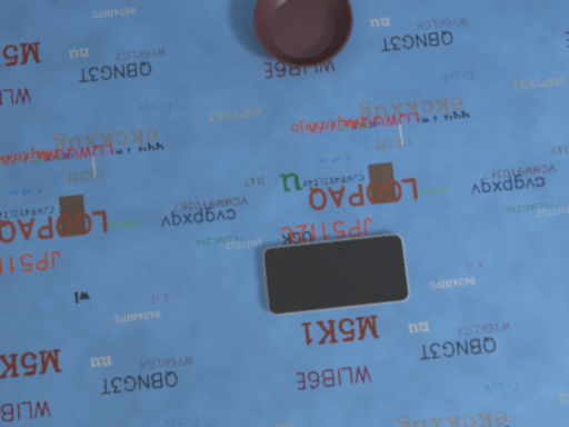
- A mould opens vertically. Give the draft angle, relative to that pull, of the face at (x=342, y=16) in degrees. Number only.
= 39
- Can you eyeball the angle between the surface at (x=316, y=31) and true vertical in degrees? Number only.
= 90
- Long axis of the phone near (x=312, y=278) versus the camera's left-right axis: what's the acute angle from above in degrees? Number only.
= 6
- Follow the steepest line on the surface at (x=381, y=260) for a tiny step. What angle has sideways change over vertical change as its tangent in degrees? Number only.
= 90
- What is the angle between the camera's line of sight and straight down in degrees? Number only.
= 5
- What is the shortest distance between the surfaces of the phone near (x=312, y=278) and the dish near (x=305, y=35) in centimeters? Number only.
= 19.7
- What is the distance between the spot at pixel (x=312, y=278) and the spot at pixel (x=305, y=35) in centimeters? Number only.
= 28.6
